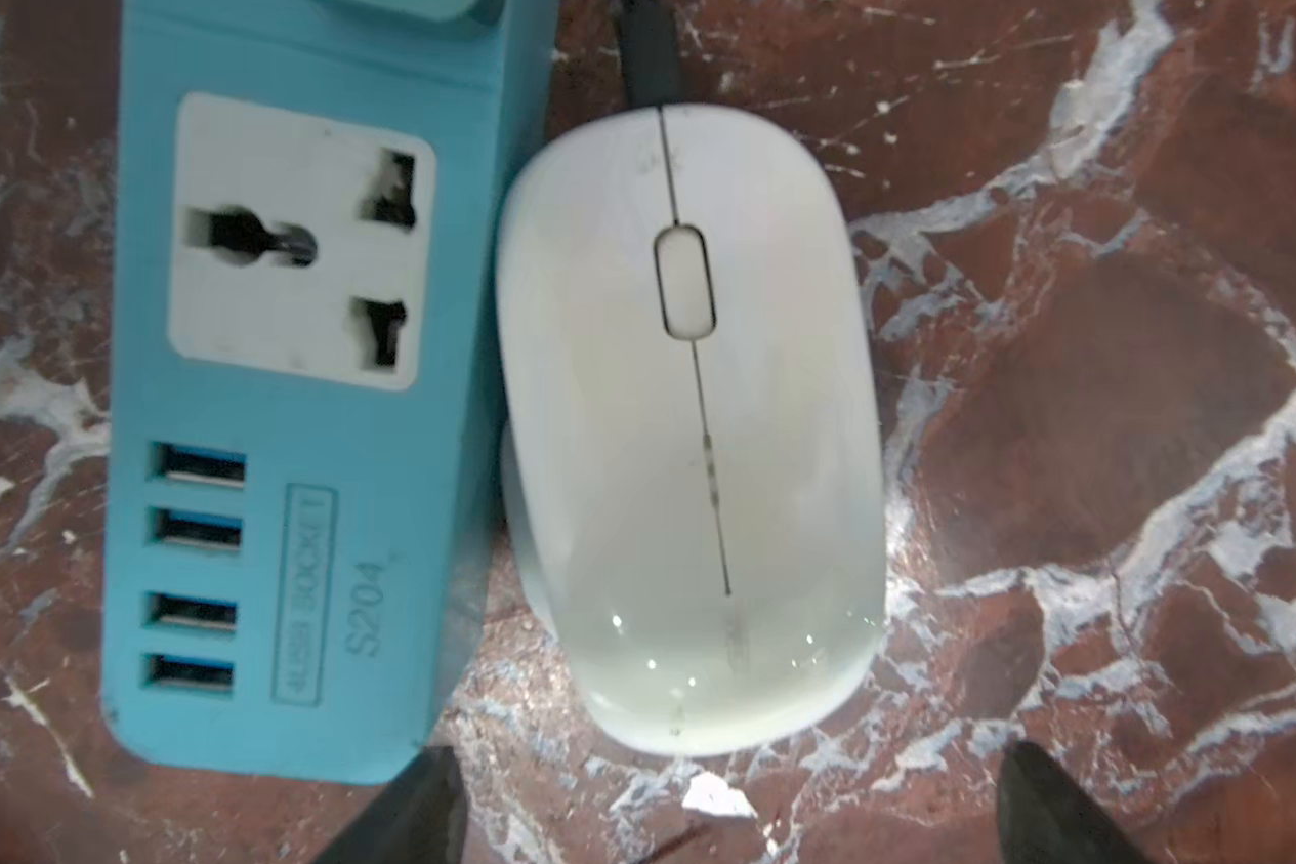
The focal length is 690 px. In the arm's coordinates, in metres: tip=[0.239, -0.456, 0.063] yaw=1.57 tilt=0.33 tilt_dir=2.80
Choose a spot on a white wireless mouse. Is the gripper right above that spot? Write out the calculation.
White wireless mouse: at (697, 484)
Where the gripper would land: (716, 697)
Gap right in the picture ~ -0.003 m
Gap up in the picture ~ 0.035 m
Picture right, in the arm's axes = (cos(yaw), sin(yaw)) = (cos(1.57), sin(1.57)) = (0.001, 1.000)
Picture up, in the arm's axes = (-sin(yaw), cos(yaw)) = (-1.000, 0.001)
Move = gap right * picture right + gap up * picture up = -0.003 * (0.001, 1.000) + 0.035 * (-1.000, 0.001) = (-0.035, -0.003) m
Target = tip + move = (0.239, -0.456) + (-0.035, -0.003) = (0.204, -0.459) m
Distance to move = sqrt((-0.035)**2 + (-0.003)**2) = 0.035 m
Lined up (within 0.02 m)? 0.035 >= 0.02, so no
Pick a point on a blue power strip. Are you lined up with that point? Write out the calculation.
Blue power strip: at (300, 501)
Where the gripper would land: (716, 697)
Gap right in the picture ~ -0.062 m
Gap up in the picture ~ 0.033 m
Picture right, in the arm's axes = (cos(yaw), sin(yaw)) = (cos(1.57), sin(1.57)) = (0.001, 1.000)
Picture up, in the arm's axes = (-sin(yaw), cos(yaw)) = (-1.000, 0.001)
Move = gap right * picture right + gap up * picture up = -0.062 * (0.001, 1.000) + 0.033 * (-1.000, 0.001) = (-0.033, -0.062) m
Target = tip + move = (0.239, -0.456) + (-0.033, -0.062) = (0.206, -0.518) m
Distance to move = sqrt((-0.033)**2 + (-0.062)**2) = 0.070 m
Lined up (within 0.02 m)? 0.070 >= 0.02, so no
